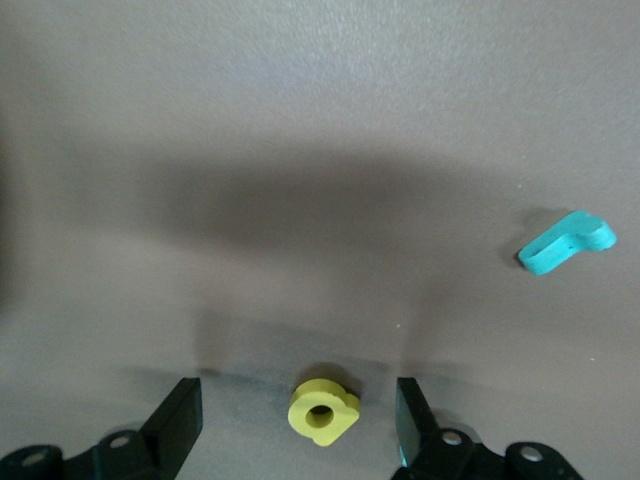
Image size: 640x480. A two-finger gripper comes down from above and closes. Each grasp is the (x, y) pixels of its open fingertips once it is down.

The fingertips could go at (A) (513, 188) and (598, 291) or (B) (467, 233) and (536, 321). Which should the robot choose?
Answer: A

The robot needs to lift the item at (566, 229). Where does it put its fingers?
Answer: [[532, 209], [579, 274]]

